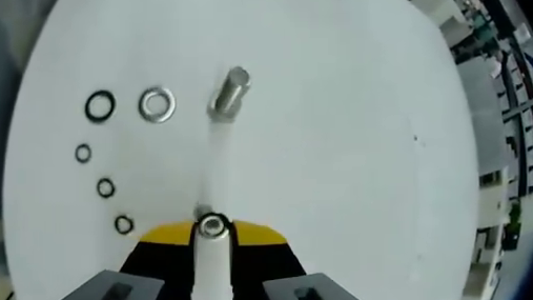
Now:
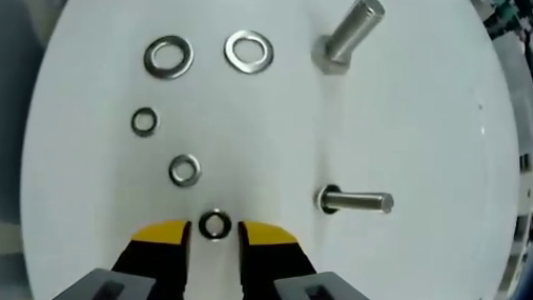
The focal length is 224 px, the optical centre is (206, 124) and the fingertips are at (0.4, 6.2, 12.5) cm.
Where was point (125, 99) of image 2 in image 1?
[72, 135]
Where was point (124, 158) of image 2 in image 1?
[71, 177]
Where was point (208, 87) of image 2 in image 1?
[127, 130]
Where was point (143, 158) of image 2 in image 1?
[82, 178]
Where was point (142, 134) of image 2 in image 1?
[82, 162]
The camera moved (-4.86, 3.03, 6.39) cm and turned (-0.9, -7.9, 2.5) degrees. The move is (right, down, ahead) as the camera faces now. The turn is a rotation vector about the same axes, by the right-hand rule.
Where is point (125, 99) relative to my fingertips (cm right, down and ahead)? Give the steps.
In image 1: (72, 135)
Lens distortion: too large to triangulate
Depth by eye ≈ 14.4 cm
Right of the camera ≈ -5.5 cm
Down from the camera ≈ -1.7 cm
Offset = (right, down, depth) - fingertips = (-5.5, -1.7, 14.4) - (0.4, 6.2, 12.5) = (-5.9, -7.9, 1.9) cm
Between the fingers? no
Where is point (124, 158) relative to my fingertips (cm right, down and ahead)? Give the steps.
In image 1: (71, 177)
Lens distortion: too large to triangulate
Depth by eye ≈ 13.3 cm
Right of the camera ≈ -5.1 cm
Down from the camera ≈ 2.1 cm
Offset = (right, down, depth) - fingertips = (-5.1, 2.1, 13.3) - (0.4, 6.2, 12.5) = (-5.5, -4.1, 0.8) cm
Between the fingers? no
